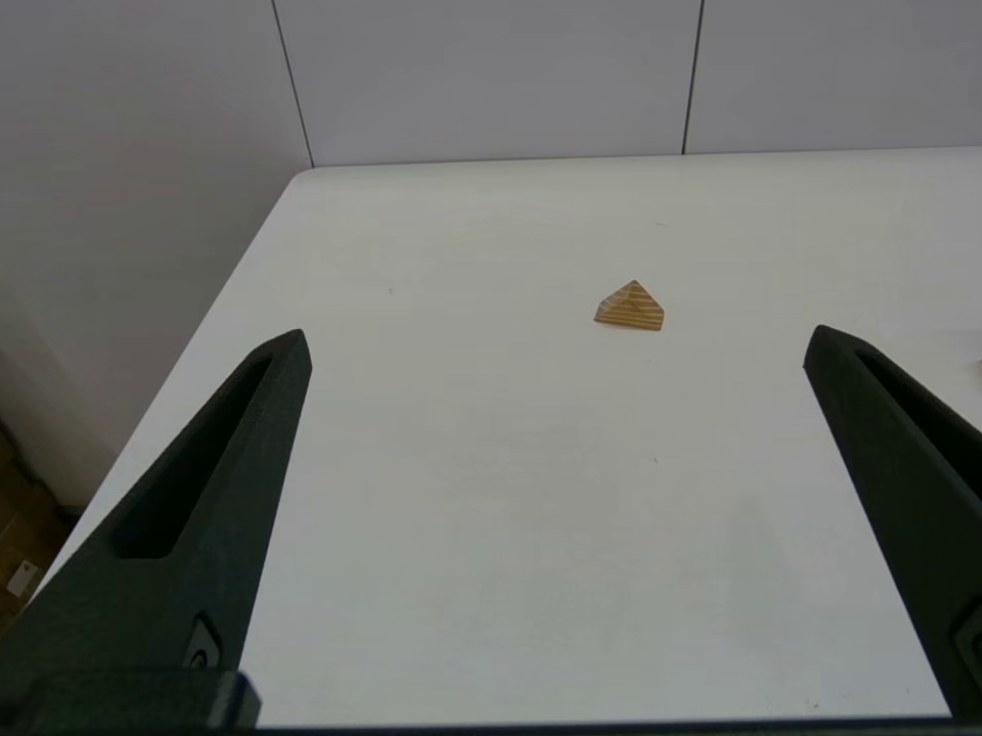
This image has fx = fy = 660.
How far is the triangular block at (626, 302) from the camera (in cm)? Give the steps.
Actual size ≈ 4.2 cm
Endpoints: (605, 299), (662, 308)
Apparent size = √((662 − 605)² + (308 − 299)²) = 58 px
Distance from the camera = focal length × actual size ÷ apparent size = 660 × 4.2 ÷ 58 = 47.8 cm
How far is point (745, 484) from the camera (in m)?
0.364
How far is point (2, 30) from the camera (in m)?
0.619
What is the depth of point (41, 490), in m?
1.192
